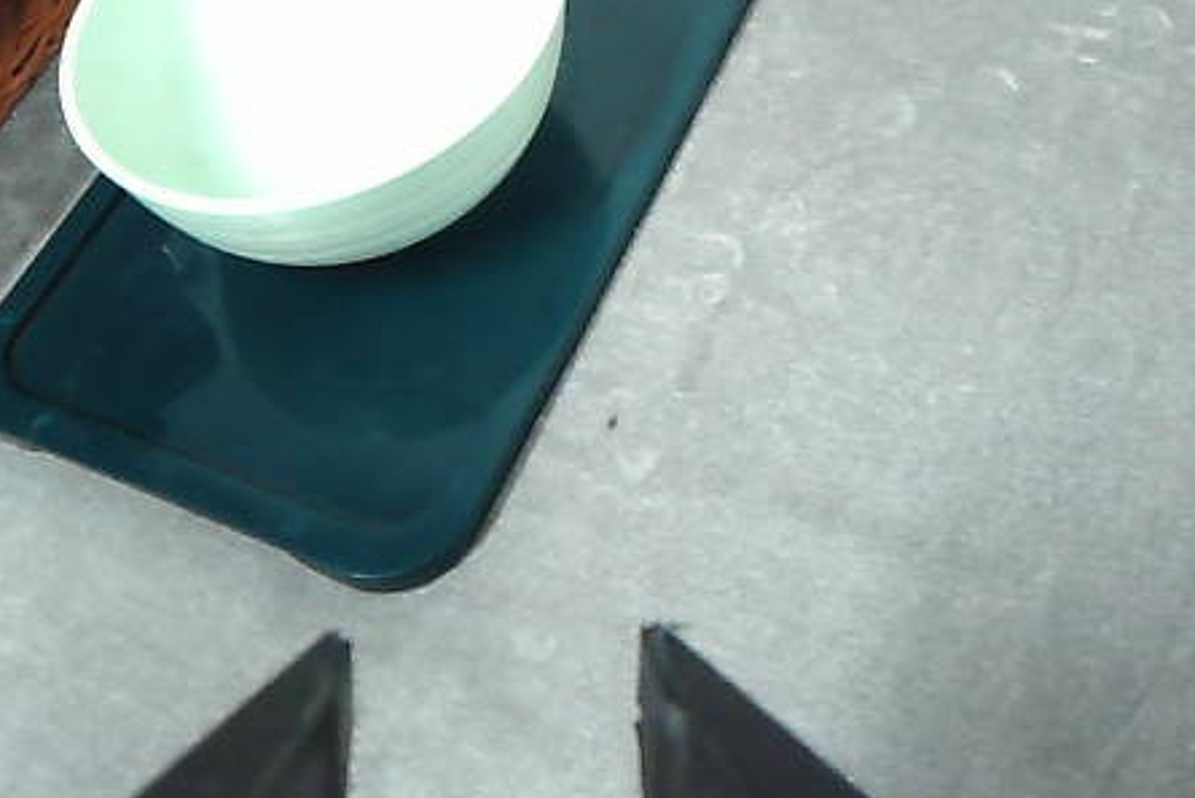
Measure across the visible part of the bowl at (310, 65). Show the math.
Physical size: about 13.1 cm
Edges: (65, 47), (559, 47)
Apparent size = 559 - 65 = 494 px
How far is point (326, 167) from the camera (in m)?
0.357
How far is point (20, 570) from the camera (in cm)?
31.8
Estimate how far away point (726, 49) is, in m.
0.357
